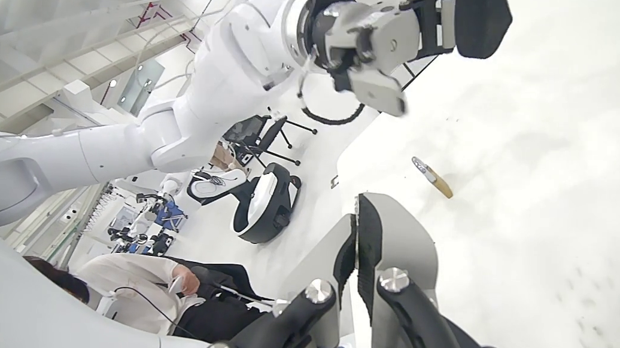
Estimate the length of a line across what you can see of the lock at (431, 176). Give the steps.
Real size ≈ 7.1 cm
Edges: (412, 157), (452, 196)
Size in the image = √((452 − 412)² + (196 − 157)²) = 56 px
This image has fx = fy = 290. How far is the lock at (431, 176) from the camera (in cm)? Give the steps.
Depth = focal length × real size / size in the image = 290 × 7.1 / 56 = 36.8 cm
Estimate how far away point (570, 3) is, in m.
0.359
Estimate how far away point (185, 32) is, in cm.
512.6
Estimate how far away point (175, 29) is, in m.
5.043
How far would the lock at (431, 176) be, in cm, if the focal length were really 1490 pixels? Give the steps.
Depth = focal length × real size / size in the image = 1490 × 7.1 / 56 = 188.9 cm
